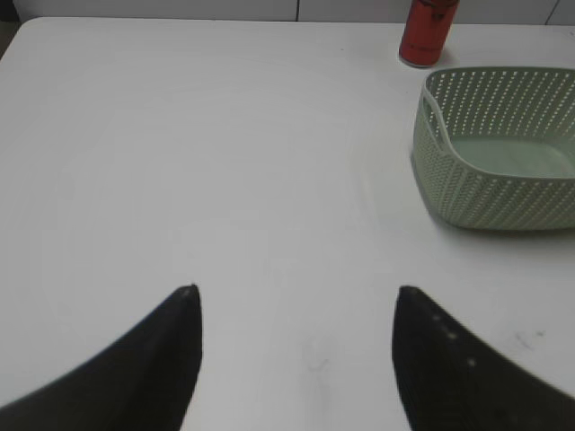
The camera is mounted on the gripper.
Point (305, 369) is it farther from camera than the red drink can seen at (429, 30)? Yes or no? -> No
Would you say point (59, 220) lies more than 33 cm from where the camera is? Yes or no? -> Yes
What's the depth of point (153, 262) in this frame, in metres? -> 0.394 m
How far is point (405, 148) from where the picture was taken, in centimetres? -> 49.9 cm
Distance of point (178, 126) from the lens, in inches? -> 20.2 in
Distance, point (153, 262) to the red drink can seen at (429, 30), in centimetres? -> 43.8 cm
